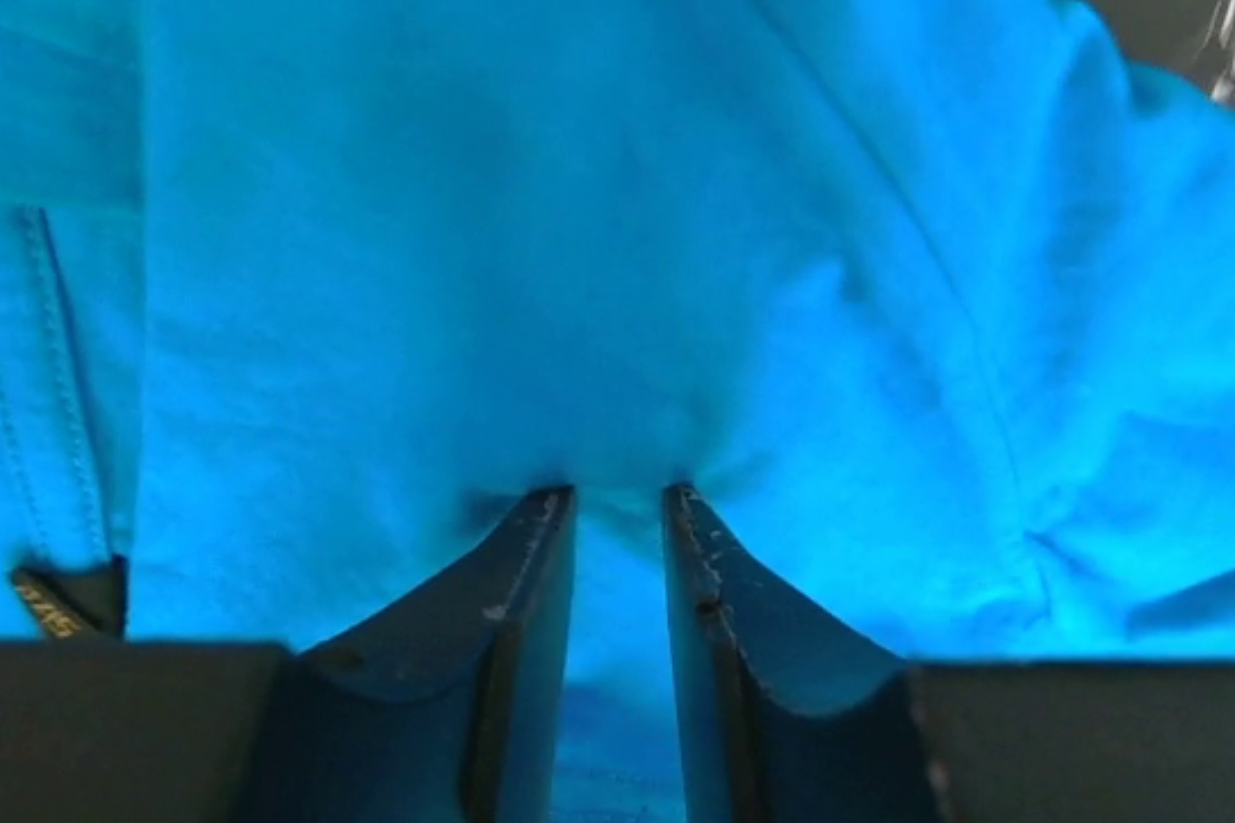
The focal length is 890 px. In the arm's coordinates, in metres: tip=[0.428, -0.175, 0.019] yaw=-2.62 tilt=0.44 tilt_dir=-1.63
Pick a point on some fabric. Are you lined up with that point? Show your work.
Fabric: pixel (365, 188)
Going straight down, the gripper lands at: (614, 499)
Offset right in the picture: about -0.034 m
Offset up in the picture: about 0.054 m
Picture right, in the arm's axes = (cos(yaw), sin(yaw)) = (cos(-2.62), sin(-2.62)) = (-0.867, -0.498)
Picture up, in the arm's axes = (-sin(yaw), cos(yaw)) = (0.498, -0.867)
Move = offset right * picture right + offset up * picture up = -0.034 * (-0.867, -0.498) + 0.054 * (0.498, -0.867) = (0.056, -0.030) m
New position = tip + move = (0.428, -0.175) + (0.056, -0.030) = (0.484, -0.205) m
Distance to move = sqrt(0.056^2 + (-0.030)^2) = 0.064 m
Lined up (within 0.02 m)? 0.064 >= 0.02, so no
